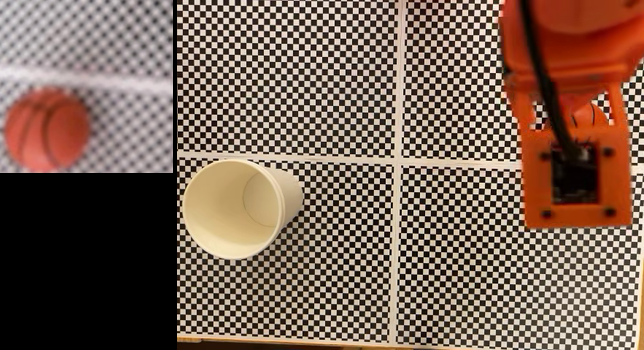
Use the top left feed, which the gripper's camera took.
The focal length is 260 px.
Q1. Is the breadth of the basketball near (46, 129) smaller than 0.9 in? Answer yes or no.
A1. No

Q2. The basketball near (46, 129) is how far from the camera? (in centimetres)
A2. About 15.9 cm

